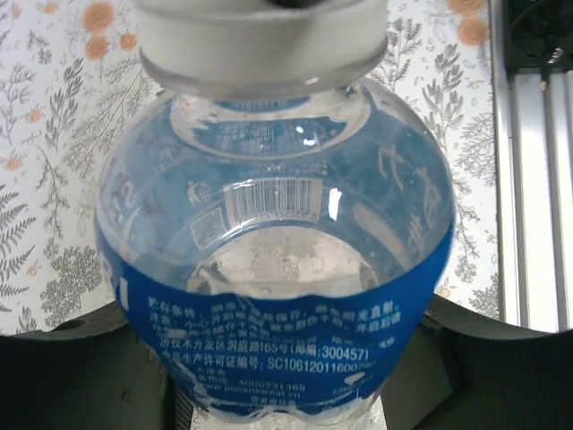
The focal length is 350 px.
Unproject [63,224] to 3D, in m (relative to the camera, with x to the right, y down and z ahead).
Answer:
(-0.231, 0.009, 0.365)

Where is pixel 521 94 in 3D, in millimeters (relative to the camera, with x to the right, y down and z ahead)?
(223, -113, 324)

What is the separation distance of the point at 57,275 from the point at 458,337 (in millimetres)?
396

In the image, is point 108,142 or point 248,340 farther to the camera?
point 108,142

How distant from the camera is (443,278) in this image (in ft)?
0.998

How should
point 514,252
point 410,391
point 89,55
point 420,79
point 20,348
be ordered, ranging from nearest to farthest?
point 20,348, point 410,391, point 514,252, point 420,79, point 89,55

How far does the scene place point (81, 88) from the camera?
392mm

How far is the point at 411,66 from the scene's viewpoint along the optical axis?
0.343m

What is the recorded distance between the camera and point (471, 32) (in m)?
0.341

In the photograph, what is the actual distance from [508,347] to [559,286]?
1.055ft

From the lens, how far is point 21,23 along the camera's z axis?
0.421 metres

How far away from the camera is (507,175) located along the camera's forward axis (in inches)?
12.34

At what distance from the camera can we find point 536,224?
11.92 inches

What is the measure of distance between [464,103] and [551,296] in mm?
186

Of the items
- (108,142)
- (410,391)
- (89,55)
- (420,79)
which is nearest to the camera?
(410,391)

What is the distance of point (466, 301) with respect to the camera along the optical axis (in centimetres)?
29.9

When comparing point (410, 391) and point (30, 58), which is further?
point (30, 58)

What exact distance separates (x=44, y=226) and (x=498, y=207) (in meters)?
0.449

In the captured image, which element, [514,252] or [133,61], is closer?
[514,252]

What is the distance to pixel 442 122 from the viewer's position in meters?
0.329

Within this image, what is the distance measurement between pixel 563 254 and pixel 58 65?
0.551 metres

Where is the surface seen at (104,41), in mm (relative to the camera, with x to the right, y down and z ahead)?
(-206, -200, 399)

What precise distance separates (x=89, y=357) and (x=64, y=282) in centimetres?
35.2
